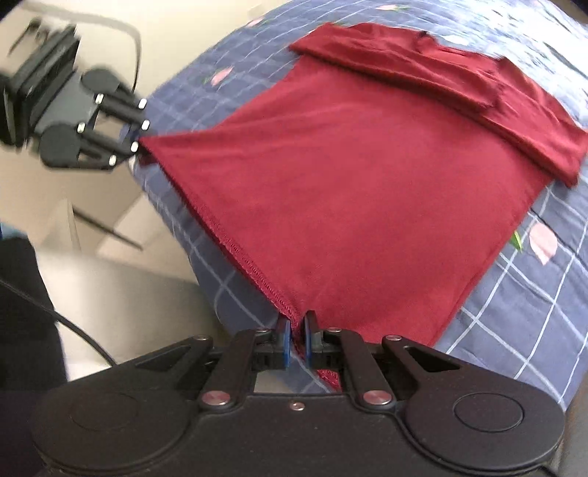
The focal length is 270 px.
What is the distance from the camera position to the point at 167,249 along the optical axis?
1.05 meters

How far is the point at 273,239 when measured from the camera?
261 mm

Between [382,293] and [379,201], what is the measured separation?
0.09 m

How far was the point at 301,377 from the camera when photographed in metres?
0.24

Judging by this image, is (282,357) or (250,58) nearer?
(282,357)

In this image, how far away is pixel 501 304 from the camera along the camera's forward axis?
0.20m

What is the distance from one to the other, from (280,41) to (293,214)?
1.520 ft

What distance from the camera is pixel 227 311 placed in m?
0.28

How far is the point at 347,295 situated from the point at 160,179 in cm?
34.7

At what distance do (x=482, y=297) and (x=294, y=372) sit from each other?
0.19 metres

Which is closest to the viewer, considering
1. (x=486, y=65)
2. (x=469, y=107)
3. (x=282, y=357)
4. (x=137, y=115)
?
(x=282, y=357)

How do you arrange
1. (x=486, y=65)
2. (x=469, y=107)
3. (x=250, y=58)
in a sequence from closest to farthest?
(x=469, y=107) → (x=486, y=65) → (x=250, y=58)

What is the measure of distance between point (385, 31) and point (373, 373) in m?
0.58

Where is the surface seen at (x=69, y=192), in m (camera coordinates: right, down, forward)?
(-0.919, -0.241, 0.799)

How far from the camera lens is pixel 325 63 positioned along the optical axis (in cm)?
37.7

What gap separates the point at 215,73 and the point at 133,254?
0.90 meters

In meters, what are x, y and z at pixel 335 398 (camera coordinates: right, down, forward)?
(0.009, 0.034, 0.057)

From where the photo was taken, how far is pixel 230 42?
523 mm

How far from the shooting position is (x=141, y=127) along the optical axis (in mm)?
232

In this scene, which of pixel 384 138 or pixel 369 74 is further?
pixel 369 74

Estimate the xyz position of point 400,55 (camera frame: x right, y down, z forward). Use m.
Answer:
(0.158, -0.305, 0.324)

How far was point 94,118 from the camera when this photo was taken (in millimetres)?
199

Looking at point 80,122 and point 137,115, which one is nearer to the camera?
point 80,122
